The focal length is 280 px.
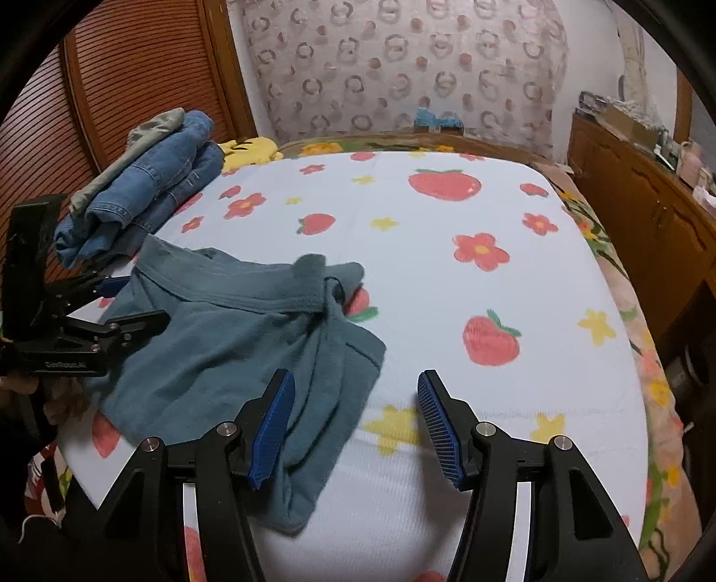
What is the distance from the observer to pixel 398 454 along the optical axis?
11.2 centimetres

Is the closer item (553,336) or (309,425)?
(309,425)

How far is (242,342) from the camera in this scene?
0.478 ft

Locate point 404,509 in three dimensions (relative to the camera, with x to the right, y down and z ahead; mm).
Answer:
(21, 87, 95)

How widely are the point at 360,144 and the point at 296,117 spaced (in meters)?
1.068

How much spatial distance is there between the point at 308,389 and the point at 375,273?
0.096 metres

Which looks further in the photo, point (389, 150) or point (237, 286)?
point (389, 150)

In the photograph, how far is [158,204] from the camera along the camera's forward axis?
0.296 m

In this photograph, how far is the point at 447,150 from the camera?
1037 mm

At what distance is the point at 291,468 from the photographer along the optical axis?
10.7 centimetres

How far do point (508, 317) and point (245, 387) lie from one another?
0.156 meters

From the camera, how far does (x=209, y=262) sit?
0.643 ft

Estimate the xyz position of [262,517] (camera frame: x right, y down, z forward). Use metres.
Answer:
(-0.040, 0.092, 0.091)

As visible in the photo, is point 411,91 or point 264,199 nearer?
point 264,199

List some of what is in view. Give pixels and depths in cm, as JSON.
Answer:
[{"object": "pants", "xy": [233, 340], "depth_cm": 14.5}]

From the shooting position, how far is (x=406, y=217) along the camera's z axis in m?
0.234

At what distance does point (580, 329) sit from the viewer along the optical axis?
0.139m

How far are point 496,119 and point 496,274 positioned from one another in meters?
1.953
